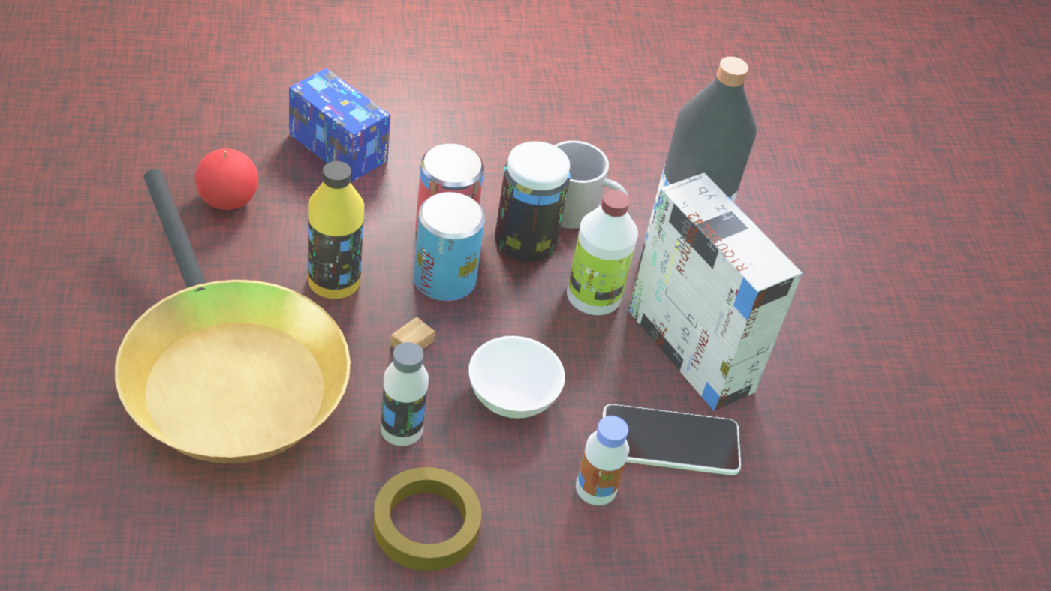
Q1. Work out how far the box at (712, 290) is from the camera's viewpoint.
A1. 4.6 feet.

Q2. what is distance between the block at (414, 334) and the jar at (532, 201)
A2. 0.7 feet.

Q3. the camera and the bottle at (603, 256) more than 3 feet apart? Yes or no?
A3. Yes.

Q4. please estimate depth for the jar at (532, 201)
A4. 5.0 feet.

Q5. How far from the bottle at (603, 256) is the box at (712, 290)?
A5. 0.5 feet.

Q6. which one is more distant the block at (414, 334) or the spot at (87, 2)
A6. The spot at (87, 2).

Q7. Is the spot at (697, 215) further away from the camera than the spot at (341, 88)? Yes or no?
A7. No.

